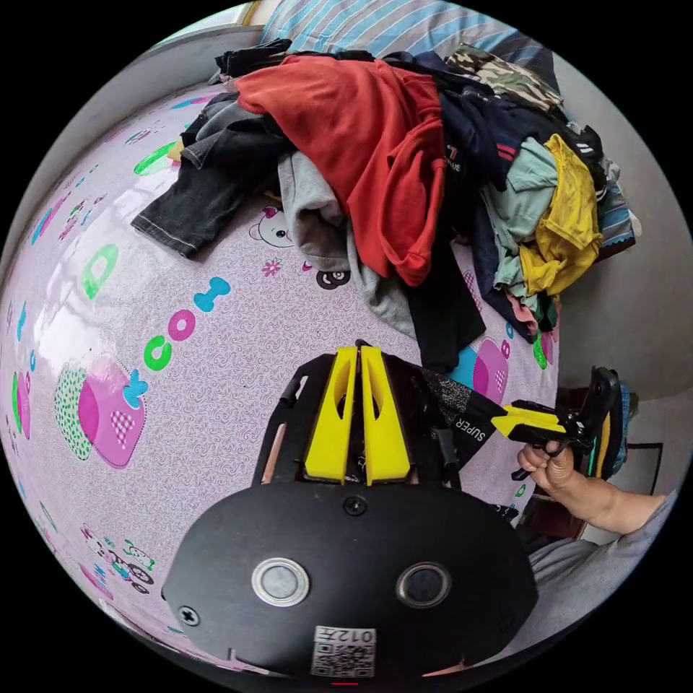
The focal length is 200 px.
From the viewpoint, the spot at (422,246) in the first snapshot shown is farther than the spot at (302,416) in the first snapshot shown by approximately 8.6 cm.
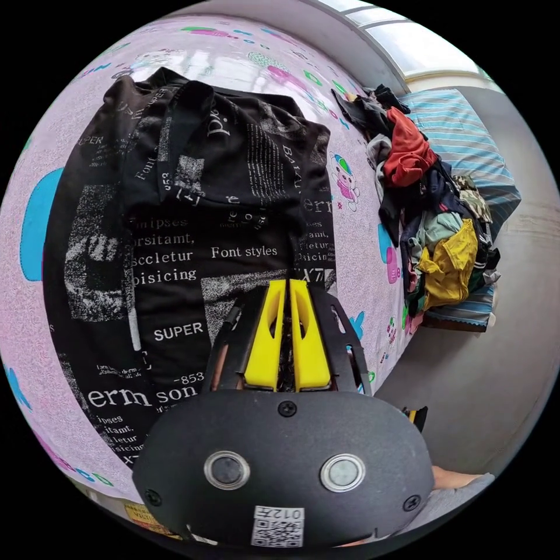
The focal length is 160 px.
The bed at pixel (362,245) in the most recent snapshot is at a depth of 33.7 cm.
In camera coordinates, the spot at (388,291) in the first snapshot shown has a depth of 27.1 cm.
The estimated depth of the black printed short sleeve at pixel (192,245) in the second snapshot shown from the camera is 13.9 cm.
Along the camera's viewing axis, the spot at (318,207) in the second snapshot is 22.2 cm out.
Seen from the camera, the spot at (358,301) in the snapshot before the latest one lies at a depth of 26.6 cm.
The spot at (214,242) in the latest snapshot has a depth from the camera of 15.1 cm.
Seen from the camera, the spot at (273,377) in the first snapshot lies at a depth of 21.8 cm.
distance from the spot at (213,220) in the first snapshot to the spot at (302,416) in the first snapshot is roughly 28.6 cm
